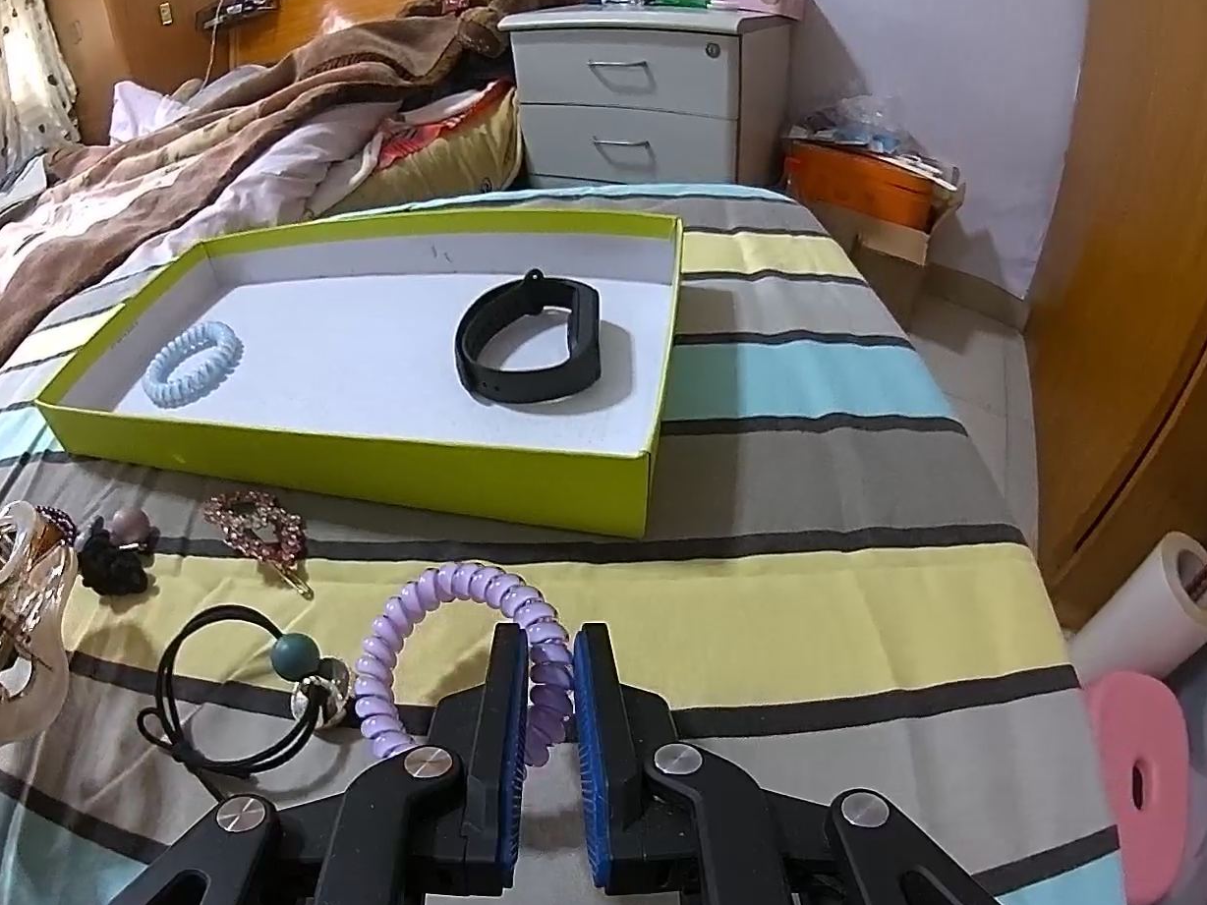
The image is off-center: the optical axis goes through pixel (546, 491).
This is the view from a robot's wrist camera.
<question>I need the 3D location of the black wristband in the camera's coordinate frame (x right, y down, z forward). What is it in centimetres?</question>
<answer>-0.2, -8.2, 23.9</answer>
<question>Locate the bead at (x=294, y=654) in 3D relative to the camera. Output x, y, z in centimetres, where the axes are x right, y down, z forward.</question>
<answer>-6.4, 4.1, 14.1</answer>
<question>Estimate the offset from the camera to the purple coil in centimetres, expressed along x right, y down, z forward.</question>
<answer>-1.4, 2.1, 13.5</answer>
